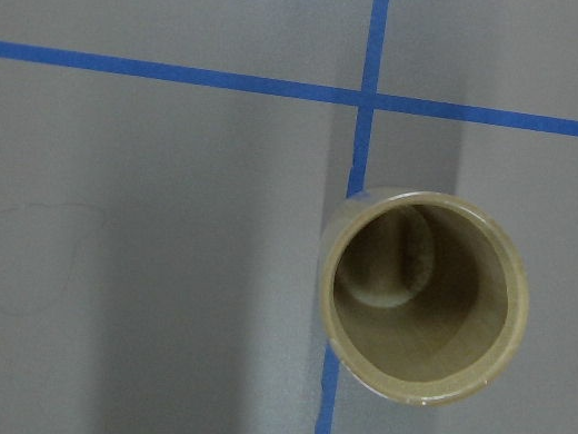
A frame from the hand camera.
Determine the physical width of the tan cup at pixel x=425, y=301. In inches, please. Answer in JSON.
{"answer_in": 3.2}
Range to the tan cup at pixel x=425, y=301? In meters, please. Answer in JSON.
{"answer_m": 0.303}
